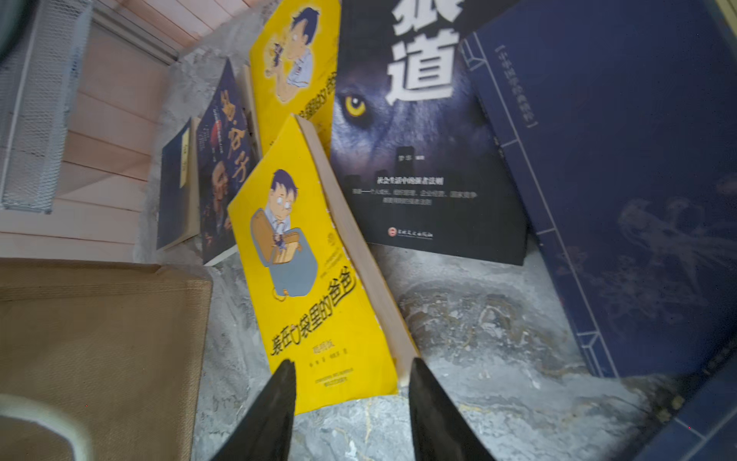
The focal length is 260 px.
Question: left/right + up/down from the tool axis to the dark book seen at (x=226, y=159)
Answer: 17.2 cm to the left, 1.0 cm up

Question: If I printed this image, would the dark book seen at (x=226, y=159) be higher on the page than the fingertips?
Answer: yes

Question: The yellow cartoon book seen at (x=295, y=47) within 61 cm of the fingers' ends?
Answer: yes

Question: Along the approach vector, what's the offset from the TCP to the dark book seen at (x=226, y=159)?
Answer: 28.0 cm

